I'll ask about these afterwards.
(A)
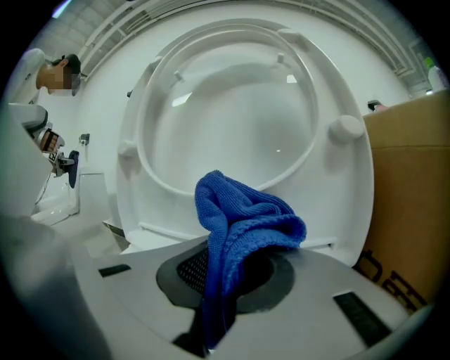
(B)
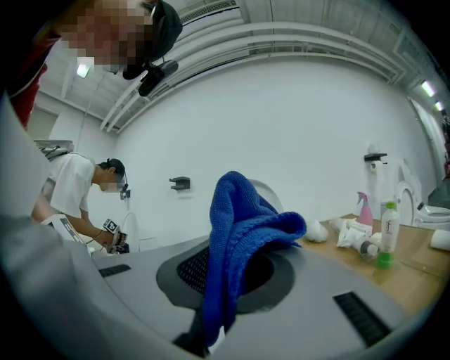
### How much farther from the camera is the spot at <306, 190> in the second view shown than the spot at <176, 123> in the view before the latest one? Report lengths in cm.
46.3cm.

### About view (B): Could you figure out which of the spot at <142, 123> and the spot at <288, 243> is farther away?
The spot at <142, 123>.

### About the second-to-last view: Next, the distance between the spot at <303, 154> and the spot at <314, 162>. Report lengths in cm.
About 2.2cm.

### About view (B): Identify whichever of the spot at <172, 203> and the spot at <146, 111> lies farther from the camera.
The spot at <146, 111>.

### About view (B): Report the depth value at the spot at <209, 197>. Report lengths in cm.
About 87.6cm.

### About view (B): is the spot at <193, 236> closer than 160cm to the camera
Yes.

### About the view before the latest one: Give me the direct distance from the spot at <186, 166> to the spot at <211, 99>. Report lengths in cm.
About 14.9cm.

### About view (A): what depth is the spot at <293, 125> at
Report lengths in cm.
About 15.0cm.

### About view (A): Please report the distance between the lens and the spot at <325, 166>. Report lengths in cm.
About 13.5cm.

